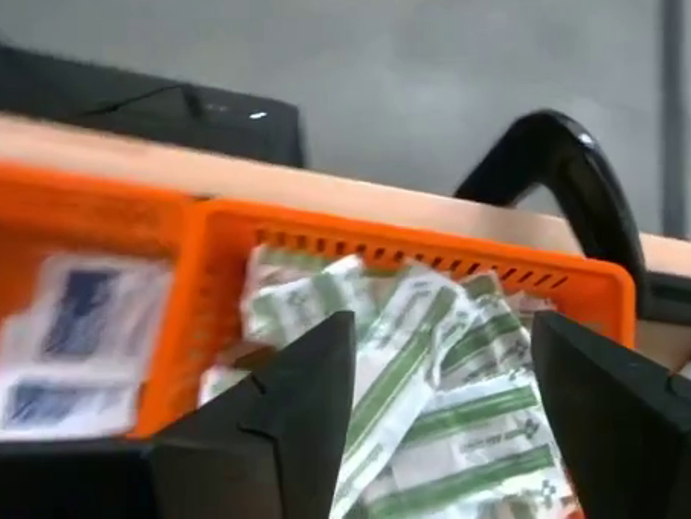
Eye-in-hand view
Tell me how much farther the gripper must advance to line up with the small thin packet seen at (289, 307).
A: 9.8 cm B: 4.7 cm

B

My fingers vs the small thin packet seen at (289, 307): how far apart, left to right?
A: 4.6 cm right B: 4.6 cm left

B

